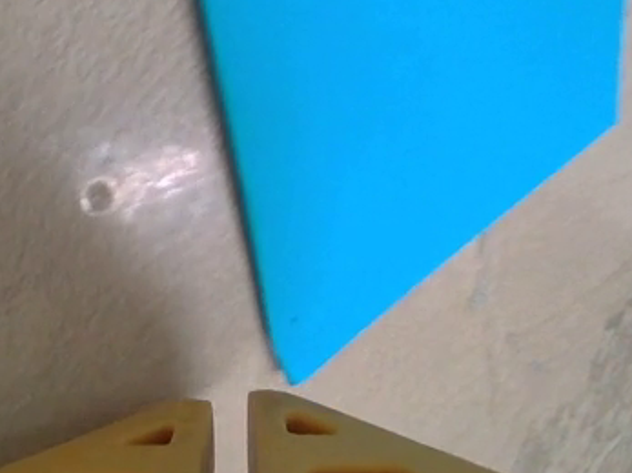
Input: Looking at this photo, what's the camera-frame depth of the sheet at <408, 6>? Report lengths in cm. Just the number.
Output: 10.2
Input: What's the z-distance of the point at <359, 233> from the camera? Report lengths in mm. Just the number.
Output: 114
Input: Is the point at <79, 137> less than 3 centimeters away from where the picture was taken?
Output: No
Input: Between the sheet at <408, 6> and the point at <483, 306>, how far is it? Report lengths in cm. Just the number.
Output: 7.2
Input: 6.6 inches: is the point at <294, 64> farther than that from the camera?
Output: No
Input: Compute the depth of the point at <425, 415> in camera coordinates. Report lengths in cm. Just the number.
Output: 15.3
